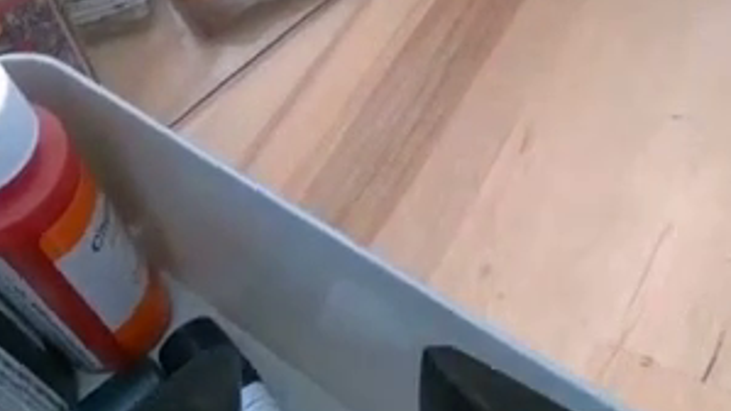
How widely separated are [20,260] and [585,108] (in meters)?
0.172

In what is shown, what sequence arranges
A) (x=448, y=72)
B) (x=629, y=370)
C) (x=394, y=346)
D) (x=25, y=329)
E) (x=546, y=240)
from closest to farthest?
(x=394, y=346) → (x=25, y=329) → (x=629, y=370) → (x=546, y=240) → (x=448, y=72)

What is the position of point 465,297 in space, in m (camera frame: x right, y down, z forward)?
(0.027, 0.025, 0.222)

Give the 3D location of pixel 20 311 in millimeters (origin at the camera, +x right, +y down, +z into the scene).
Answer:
(-81, 25, 177)

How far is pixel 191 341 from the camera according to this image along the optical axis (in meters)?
0.205

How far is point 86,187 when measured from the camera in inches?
6.57

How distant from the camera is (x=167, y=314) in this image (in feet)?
0.706

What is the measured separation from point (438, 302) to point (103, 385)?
10.9cm

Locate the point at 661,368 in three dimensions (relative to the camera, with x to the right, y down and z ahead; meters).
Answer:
(0.073, 0.041, 0.207)

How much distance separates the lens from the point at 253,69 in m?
0.275

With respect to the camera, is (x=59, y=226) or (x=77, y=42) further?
(x=77, y=42)

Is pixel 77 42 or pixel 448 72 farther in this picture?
pixel 448 72

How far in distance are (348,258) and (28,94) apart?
0.296 feet

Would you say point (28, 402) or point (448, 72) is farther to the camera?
point (448, 72)

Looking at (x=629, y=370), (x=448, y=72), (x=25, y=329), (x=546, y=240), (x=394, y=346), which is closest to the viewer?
(x=394, y=346)

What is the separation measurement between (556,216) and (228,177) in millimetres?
116

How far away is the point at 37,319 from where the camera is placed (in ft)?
0.592

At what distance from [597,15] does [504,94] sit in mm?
44

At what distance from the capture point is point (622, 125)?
0.249 meters

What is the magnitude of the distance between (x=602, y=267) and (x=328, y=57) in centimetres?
11.4

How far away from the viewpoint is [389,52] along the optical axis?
274mm

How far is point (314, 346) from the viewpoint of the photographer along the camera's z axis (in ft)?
0.605

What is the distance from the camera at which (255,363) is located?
21.0 cm
